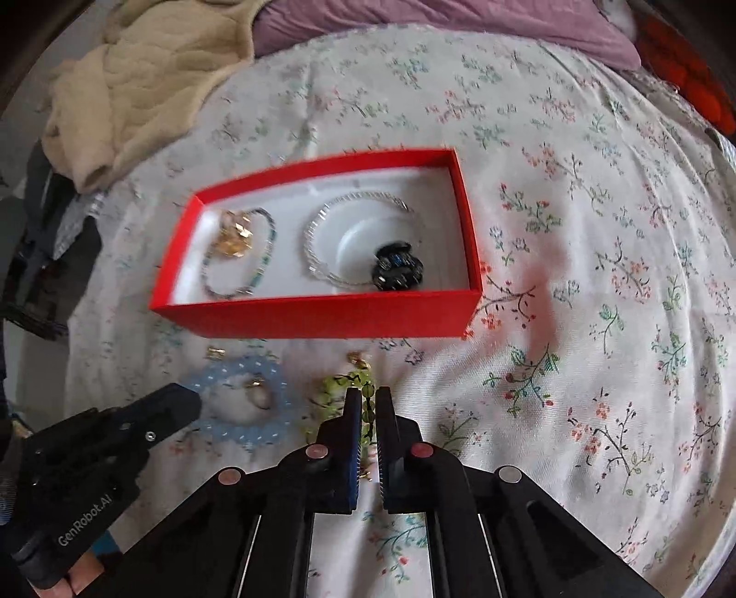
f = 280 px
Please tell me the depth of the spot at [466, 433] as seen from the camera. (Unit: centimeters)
13.5 centimeters from the camera.
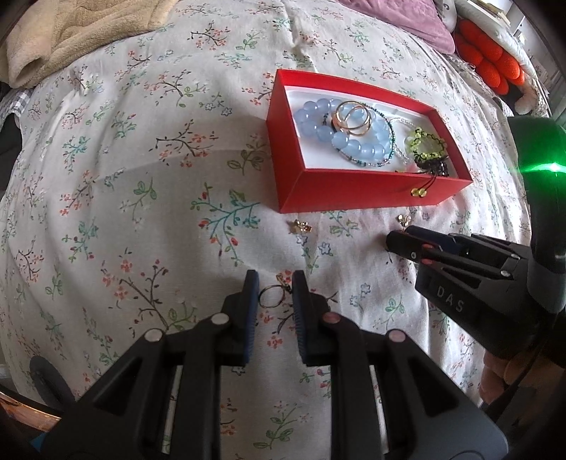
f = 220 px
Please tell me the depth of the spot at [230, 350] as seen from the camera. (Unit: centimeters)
6.4 centimeters from the camera.
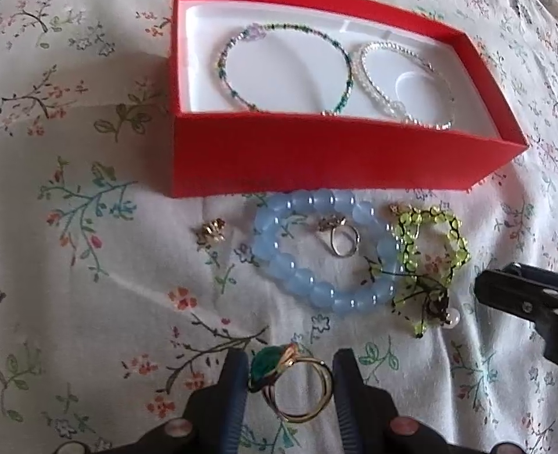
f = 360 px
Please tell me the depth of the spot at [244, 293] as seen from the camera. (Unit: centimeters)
14.8 centimeters from the camera.
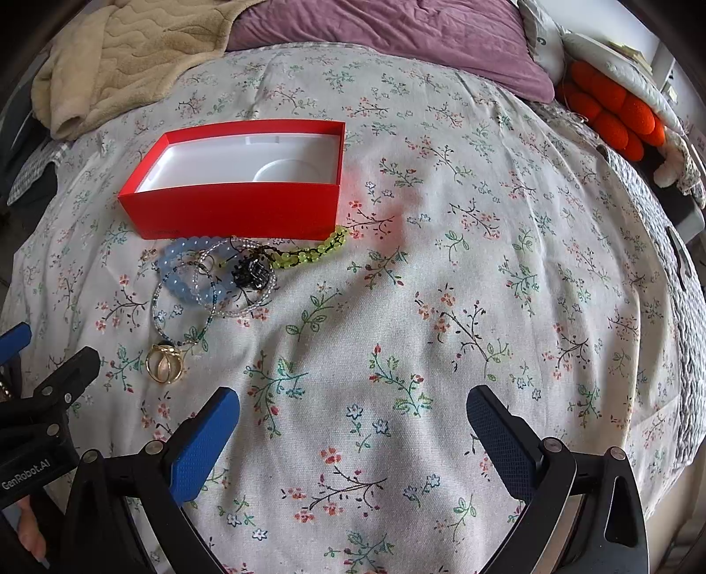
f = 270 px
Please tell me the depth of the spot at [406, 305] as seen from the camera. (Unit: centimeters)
18.5 centimeters from the camera.
